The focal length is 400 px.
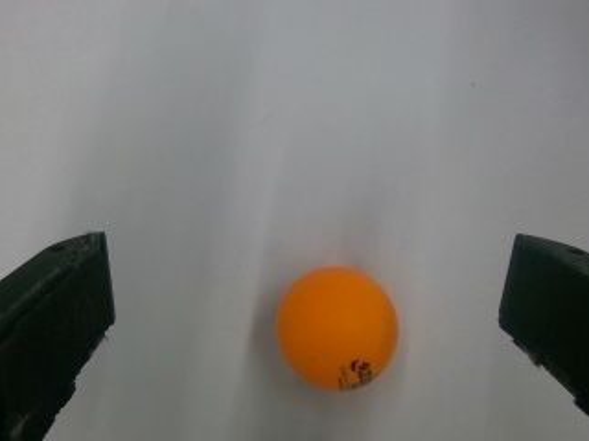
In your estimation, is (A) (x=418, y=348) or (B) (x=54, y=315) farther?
(A) (x=418, y=348)

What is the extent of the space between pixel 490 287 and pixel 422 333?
0.031 m

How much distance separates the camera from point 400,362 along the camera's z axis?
0.499ft

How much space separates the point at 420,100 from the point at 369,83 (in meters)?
0.023

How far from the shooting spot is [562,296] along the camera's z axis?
0.075 metres

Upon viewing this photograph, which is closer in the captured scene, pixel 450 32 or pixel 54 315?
pixel 54 315

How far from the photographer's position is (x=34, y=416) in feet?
0.193

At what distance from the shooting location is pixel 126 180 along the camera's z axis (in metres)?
0.175

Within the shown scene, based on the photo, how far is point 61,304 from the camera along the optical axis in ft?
0.216

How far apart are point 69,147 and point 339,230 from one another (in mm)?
131

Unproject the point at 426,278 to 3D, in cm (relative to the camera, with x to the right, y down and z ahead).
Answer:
(5.0, 2.2, 15.7)

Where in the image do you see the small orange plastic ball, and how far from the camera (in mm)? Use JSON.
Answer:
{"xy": [335, 327], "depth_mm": 119}

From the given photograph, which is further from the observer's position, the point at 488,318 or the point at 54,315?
the point at 488,318

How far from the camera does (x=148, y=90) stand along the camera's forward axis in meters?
0.182

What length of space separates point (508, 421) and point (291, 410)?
7.8cm

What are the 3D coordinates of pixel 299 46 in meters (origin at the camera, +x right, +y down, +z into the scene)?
(0.002, -0.078, 0.179)

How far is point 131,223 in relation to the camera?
171 mm

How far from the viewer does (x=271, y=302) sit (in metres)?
0.160
